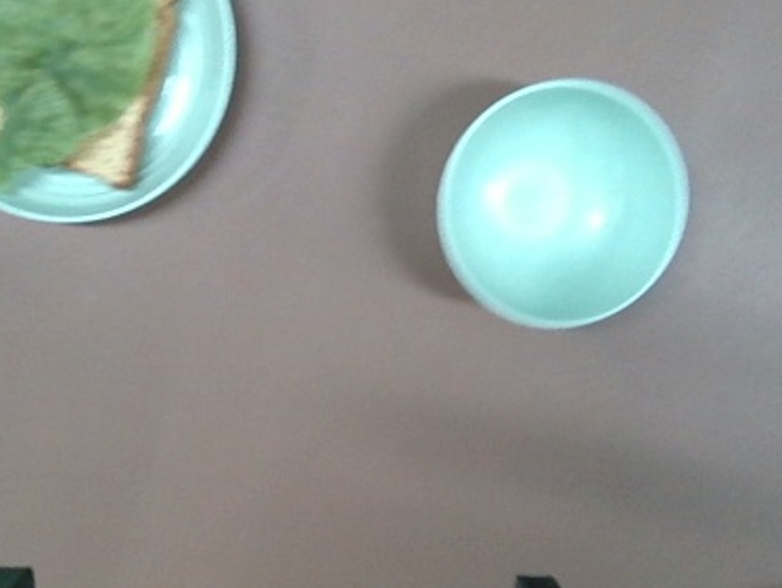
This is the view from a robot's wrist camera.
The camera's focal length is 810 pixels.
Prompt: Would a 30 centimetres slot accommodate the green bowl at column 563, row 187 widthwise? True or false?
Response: True.

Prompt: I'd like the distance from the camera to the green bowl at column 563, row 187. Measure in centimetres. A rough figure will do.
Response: Its depth is about 49 centimetres.

